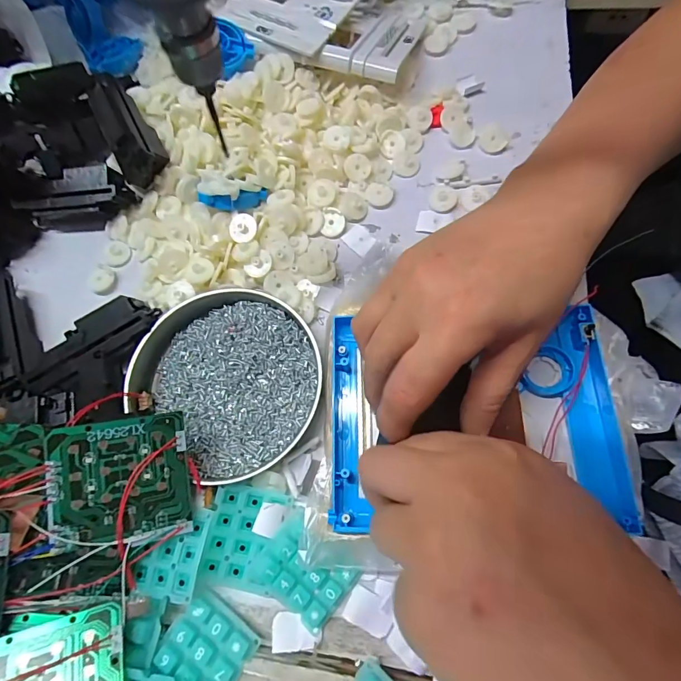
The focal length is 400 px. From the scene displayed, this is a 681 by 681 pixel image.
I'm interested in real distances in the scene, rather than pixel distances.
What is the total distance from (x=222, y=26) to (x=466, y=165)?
242 mm

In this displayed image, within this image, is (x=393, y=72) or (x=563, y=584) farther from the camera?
(x=393, y=72)

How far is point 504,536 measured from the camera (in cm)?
12.1

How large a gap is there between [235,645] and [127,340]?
20.5cm

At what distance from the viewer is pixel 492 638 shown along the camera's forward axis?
111 mm

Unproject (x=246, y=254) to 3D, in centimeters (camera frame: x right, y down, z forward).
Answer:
(-7.4, -6.8, 31.7)

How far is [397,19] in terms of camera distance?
0.393 metres

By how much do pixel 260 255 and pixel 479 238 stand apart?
0.184 meters

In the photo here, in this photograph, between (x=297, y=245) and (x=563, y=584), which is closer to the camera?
(x=563, y=584)

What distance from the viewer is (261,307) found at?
11.95 inches

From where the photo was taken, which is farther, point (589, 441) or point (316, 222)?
point (316, 222)

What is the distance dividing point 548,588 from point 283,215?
288mm

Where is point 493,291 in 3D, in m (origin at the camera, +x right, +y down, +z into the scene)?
(0.063, -0.020, 0.166)

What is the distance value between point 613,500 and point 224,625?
23.2cm

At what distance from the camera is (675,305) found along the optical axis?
0.336m

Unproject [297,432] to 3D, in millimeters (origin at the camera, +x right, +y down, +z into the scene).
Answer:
(-30, 64, 279)

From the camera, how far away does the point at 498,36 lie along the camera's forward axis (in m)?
0.399

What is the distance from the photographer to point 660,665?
3.96 inches

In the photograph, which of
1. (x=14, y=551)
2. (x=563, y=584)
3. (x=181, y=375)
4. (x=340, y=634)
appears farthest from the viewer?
(x=181, y=375)

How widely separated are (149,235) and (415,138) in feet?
0.812

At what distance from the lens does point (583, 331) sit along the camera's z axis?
0.246 metres

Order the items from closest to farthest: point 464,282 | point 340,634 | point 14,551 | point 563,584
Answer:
point 563,584
point 464,282
point 14,551
point 340,634

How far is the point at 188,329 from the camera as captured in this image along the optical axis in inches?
12.33
